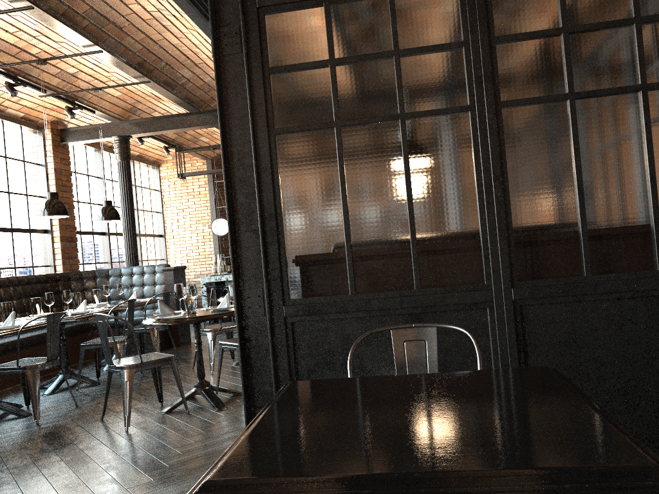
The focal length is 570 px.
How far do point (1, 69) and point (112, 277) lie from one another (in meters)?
3.25

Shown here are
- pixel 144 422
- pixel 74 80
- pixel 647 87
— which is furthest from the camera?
pixel 74 80

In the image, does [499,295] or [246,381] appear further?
[246,381]

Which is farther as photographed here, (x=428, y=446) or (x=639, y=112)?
(x=639, y=112)

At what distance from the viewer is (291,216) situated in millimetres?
2789

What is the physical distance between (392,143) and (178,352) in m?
5.75

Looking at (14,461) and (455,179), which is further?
(14,461)

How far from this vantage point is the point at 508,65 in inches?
104

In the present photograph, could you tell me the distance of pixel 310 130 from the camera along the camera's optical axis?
9.11ft

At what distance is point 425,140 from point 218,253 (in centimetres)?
1057

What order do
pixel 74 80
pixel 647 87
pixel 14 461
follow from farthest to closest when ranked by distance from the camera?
pixel 74 80 → pixel 14 461 → pixel 647 87

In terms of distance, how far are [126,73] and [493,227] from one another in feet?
18.2

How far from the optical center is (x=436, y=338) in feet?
6.97

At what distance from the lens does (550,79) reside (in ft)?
8.59

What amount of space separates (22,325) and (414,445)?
188 inches

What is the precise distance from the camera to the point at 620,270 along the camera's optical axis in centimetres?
258

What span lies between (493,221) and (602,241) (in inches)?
19.4

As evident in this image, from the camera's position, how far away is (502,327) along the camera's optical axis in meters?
2.63

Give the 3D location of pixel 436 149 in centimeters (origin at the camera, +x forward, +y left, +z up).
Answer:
(269, -51, 46)

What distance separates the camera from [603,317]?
2589 millimetres

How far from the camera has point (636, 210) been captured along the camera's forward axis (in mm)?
2570

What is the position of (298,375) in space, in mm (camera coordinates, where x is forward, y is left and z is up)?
(2782, 149, -626)

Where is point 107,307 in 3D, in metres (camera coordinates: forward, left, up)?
(6.65, 2.59, -0.71)
